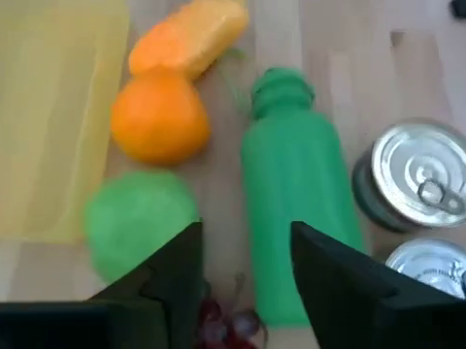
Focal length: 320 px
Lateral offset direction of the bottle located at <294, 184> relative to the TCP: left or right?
right

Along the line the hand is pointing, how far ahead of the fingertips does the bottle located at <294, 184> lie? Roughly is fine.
approximately 9 centimetres

